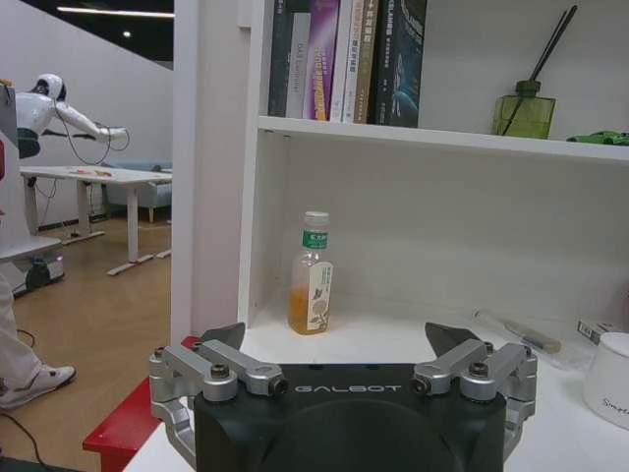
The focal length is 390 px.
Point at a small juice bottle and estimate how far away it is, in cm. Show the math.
Pixel: (311, 282)
Opposite edges: (307, 333), (317, 211)
Size in the image = sqrt((317 - 307)**2 + (333 - 211)**2) = 122 px
True size ~ 20.3 cm
Distance from the camera = focal length * true size / size in the image = 390 * 20.3 / 122 = 64.9 cm
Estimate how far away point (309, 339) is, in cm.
63.7
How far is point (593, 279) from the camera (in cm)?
78.8
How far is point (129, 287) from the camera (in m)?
2.840
